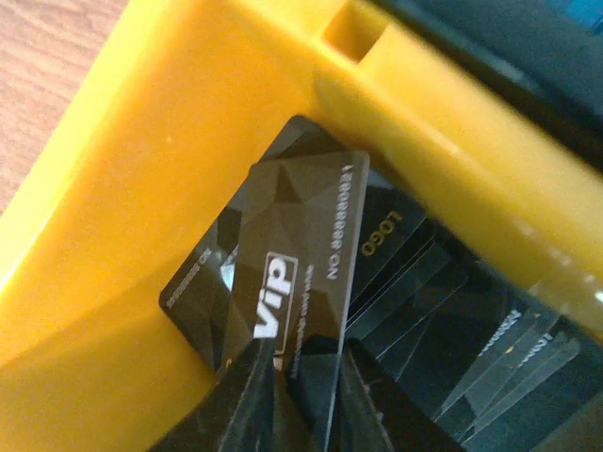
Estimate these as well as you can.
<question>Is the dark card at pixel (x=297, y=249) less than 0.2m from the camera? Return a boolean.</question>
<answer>true</answer>
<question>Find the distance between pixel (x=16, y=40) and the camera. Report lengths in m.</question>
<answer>I'd estimate 0.164m.</answer>
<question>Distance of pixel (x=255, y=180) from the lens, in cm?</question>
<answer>Its depth is about 10.4cm.</answer>
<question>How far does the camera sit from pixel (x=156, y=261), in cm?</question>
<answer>The depth is 11.4cm.</answer>
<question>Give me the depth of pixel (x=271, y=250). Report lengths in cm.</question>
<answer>I'd estimate 9.6cm.</answer>
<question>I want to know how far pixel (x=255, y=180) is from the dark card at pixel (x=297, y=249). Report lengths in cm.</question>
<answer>They're about 2.6cm apart.</answer>
